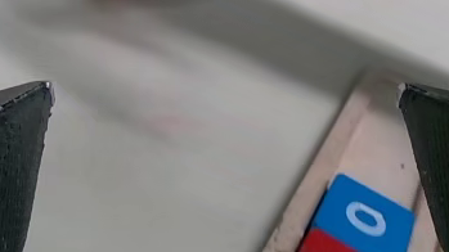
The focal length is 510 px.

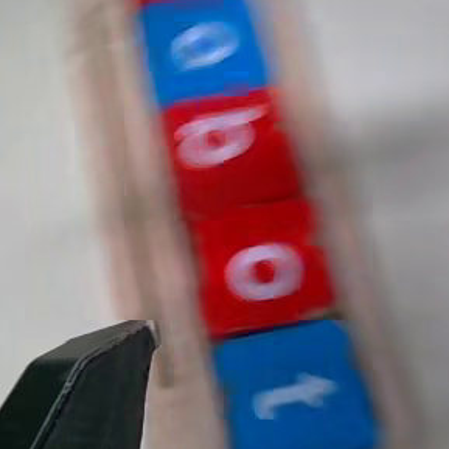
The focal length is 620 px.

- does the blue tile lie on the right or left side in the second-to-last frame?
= right
